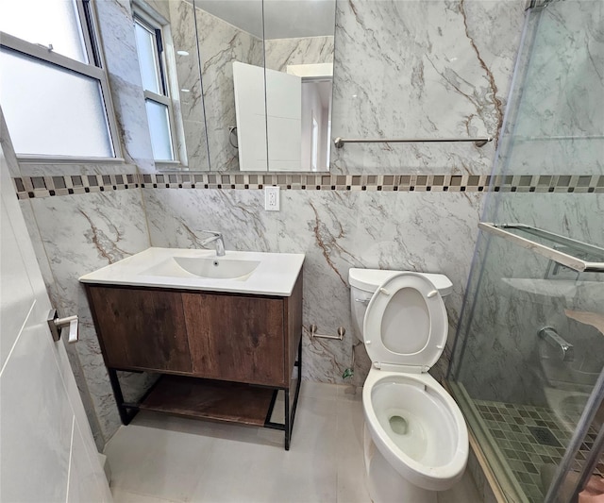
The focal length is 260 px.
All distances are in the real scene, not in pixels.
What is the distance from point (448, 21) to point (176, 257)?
1.69 m

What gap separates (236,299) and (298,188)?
0.66 meters

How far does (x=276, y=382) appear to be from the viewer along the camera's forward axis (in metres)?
1.19

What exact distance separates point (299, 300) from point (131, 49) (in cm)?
152

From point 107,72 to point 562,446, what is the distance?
251cm

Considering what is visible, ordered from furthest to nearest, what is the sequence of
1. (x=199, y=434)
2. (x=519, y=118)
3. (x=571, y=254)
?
(x=199, y=434)
(x=519, y=118)
(x=571, y=254)

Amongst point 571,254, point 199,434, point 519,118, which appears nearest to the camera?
point 571,254

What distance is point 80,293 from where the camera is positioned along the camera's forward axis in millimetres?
1156

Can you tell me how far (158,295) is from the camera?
1139mm

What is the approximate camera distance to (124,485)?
1.18 metres

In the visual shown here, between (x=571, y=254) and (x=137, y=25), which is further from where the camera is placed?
(x=137, y=25)

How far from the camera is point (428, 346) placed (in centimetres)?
124

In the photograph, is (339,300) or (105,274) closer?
(105,274)

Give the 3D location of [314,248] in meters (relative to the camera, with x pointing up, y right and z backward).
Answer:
(0.02, 0.07, -1.47)

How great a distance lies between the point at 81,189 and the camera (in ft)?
3.77

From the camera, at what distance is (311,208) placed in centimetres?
140

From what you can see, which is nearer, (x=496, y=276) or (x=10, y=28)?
(x=10, y=28)

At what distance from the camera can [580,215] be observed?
107 cm

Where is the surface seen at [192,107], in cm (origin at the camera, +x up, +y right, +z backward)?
(76, -57, -138)

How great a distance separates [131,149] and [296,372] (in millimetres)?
1631

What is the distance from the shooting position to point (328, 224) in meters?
1.41

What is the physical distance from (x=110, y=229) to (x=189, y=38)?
1.02 metres

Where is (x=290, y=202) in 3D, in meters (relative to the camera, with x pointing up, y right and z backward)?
(0.26, -0.06, -1.41)
